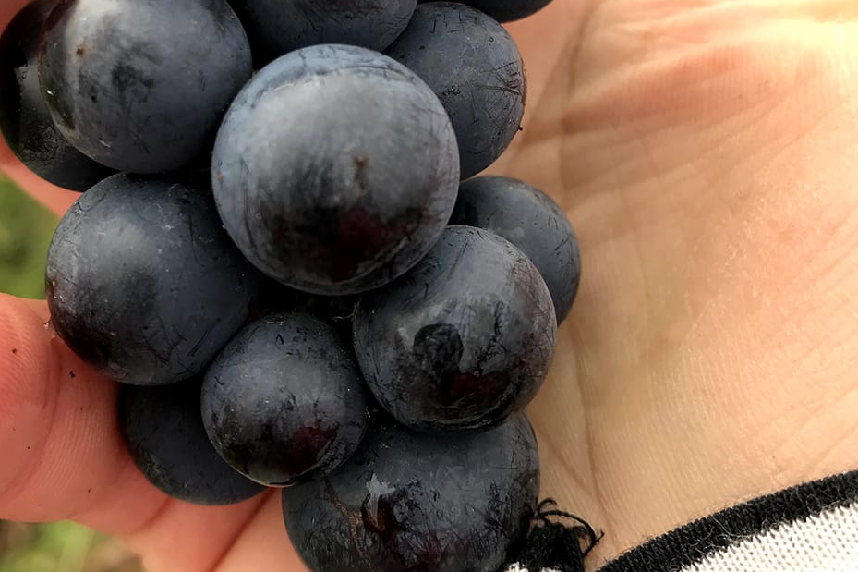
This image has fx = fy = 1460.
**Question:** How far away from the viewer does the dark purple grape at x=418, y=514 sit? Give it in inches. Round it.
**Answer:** 4

